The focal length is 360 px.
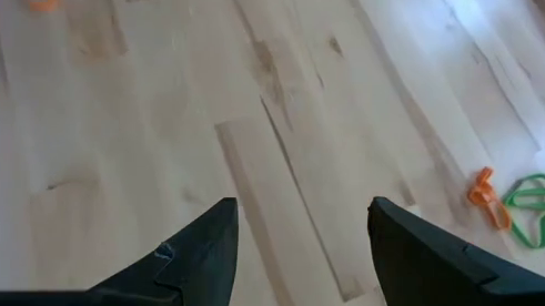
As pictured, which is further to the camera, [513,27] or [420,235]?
[513,27]

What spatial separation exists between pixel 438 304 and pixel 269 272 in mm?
190

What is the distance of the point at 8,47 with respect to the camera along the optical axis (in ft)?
0.89

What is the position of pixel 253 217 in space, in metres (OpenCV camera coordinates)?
(-0.013, 0.047, 0.260)

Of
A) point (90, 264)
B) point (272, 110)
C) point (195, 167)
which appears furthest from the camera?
point (272, 110)

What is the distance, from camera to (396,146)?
300mm

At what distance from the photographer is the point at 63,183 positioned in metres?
0.25

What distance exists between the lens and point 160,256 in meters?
0.07

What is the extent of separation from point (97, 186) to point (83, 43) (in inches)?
4.65

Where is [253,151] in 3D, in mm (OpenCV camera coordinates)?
(-14, -1, 277)

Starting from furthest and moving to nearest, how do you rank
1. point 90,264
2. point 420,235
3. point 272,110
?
point 272,110, point 90,264, point 420,235

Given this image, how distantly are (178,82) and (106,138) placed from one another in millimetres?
69

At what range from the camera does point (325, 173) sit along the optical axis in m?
0.28

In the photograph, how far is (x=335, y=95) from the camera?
30.7cm

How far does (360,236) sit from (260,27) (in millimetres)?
196

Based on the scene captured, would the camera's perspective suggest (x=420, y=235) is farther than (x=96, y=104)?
No

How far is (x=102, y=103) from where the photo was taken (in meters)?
0.27

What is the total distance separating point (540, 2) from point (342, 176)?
0.32 metres

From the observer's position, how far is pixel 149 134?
0.879ft

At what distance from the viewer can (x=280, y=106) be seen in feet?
0.97

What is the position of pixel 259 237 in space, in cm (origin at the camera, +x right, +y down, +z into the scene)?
(-0.9, 6.0, 25.6)

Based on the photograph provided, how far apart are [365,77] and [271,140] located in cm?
10.8
